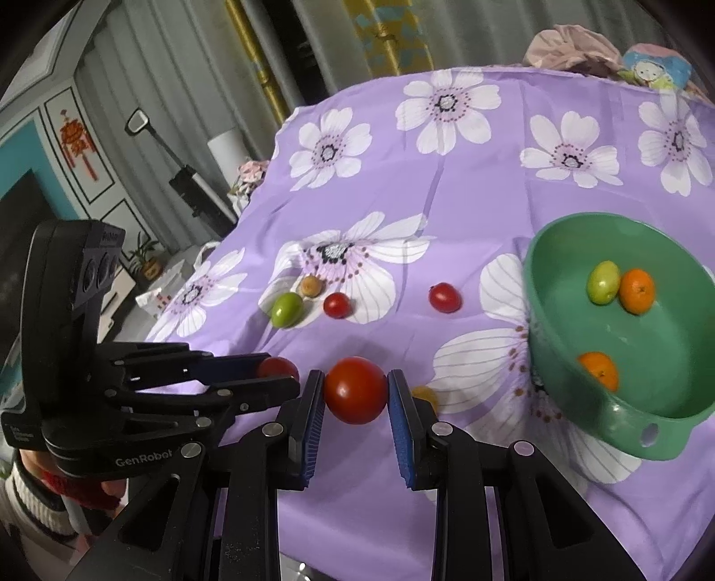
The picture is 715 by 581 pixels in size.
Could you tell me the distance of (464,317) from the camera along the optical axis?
23.9cm

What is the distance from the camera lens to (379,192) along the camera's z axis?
49.0 centimetres

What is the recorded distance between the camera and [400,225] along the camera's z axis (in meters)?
0.385

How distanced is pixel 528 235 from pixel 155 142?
83.66 inches

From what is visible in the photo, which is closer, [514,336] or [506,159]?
[514,336]

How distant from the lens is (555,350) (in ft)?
0.381

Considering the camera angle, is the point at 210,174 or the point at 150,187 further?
the point at 150,187

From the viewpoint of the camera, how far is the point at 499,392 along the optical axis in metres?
0.162

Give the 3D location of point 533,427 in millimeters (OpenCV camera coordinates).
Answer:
(119, 81, 144)

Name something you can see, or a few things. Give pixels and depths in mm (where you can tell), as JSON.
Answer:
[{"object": "brighter red tomato", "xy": [355, 390], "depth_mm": 105}, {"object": "orange", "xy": [637, 289]}, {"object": "green fruit", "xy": [603, 283]}]

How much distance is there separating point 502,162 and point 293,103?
0.909 m

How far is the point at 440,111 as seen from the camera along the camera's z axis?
18.72 inches

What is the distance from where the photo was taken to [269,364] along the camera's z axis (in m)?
0.164

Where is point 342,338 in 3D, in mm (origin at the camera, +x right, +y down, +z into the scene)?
(-14, 32, 279)

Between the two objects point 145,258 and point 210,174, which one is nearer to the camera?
point 210,174

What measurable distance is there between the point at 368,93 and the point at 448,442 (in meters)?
0.740

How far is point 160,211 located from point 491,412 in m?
2.478

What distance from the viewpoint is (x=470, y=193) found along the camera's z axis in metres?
0.395
